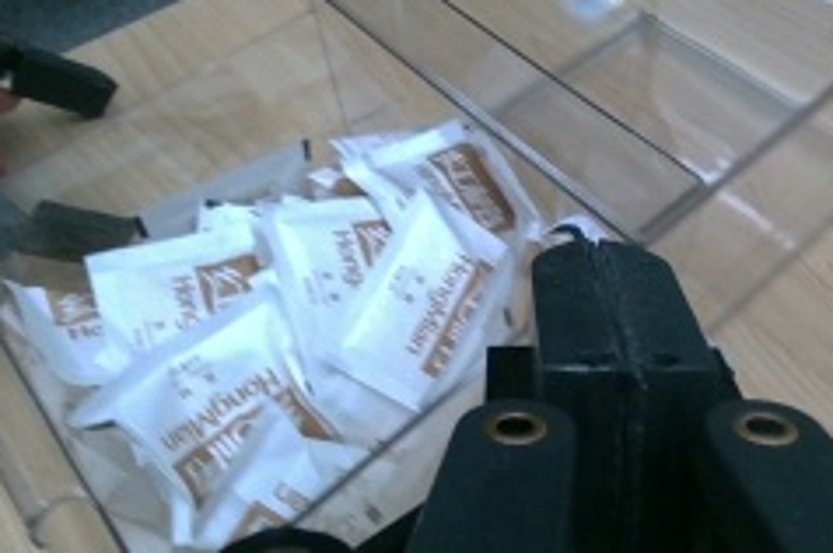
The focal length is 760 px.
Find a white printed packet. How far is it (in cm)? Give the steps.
Pixel: (432, 288)
Opposite edges: (381, 392), (472, 227)
Size in pixels = √((472 − 381)² + (392 − 227)²) = 188 px
Real size ≈ 6.3 cm
Depth = focal length × real size ÷ size in pixels = 760 × 6.3 ÷ 188 = 25.5 cm
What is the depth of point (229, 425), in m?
0.21
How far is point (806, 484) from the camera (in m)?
0.06
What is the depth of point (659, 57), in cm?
39.6
